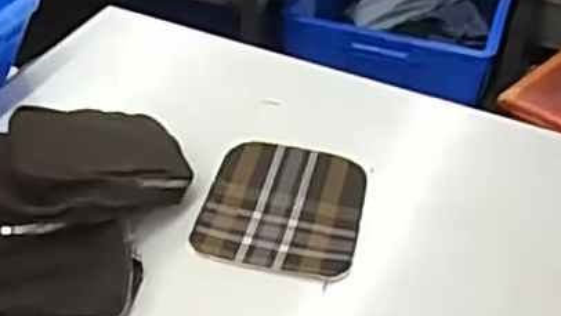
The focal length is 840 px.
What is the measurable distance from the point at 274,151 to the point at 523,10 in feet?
3.799

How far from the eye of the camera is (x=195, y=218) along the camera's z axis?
0.619 meters

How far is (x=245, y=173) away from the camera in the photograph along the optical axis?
664 millimetres

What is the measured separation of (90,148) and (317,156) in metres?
0.183

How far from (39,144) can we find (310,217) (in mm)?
209

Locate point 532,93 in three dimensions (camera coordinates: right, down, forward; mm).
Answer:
(378, -97, 1305)

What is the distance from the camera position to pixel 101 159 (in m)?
0.613

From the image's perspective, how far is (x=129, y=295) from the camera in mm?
555

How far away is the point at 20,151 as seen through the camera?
597mm

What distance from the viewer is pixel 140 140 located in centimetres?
65.5

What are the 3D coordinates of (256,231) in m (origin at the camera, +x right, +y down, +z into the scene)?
(-0.018, 0.054, 0.615)

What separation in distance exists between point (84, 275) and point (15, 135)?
13.6 cm

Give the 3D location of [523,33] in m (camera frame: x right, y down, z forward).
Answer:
(0.479, -0.245, 1.726)

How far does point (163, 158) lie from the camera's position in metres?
0.637

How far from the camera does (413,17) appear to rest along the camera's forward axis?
5.439 feet

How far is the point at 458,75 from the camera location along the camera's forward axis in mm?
1349

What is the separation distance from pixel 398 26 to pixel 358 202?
1062 mm
